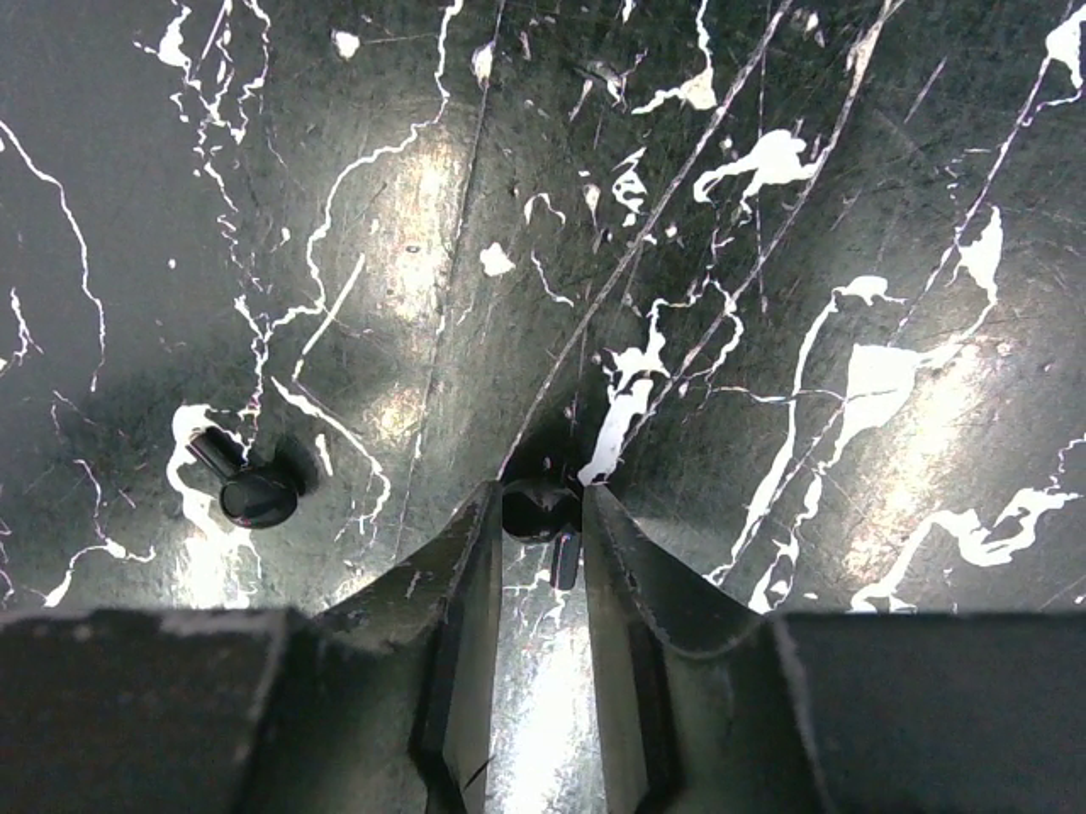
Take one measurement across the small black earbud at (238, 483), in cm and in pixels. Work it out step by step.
Physical size ≈ 2.8 cm
Endpoints: (195, 457), (290, 514)
Apparent size = sqrt((290 - 195)^2 + (514 - 457)^2) = 111 px
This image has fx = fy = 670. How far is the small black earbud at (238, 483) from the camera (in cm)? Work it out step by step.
Distance from the camera = focal length * physical size / apparent size = 670 * 2.8 / 111 = 16.9 cm
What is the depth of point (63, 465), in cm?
17.7
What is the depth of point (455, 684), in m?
0.080
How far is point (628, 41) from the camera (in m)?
0.116
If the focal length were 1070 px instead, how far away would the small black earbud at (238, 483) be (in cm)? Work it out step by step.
Distance from the camera = focal length * physical size / apparent size = 1070 * 2.8 / 111 = 27.0 cm
